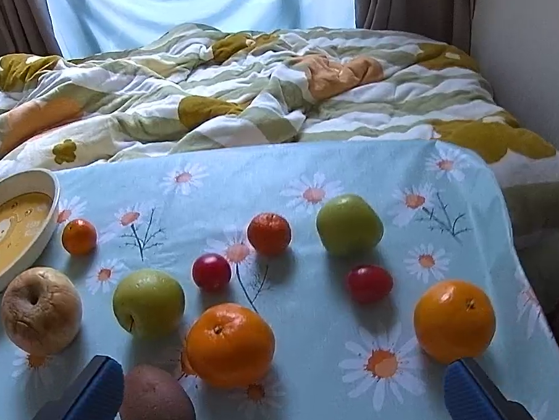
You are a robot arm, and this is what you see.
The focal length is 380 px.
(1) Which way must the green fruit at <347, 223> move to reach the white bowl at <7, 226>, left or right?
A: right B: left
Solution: B
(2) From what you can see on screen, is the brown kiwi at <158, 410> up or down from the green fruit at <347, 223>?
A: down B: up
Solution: A
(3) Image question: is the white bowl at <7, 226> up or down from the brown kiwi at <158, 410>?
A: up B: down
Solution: A
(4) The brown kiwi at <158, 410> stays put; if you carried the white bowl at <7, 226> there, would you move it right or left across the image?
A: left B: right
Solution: B
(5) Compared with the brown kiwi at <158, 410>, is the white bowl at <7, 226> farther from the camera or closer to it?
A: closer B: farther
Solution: B
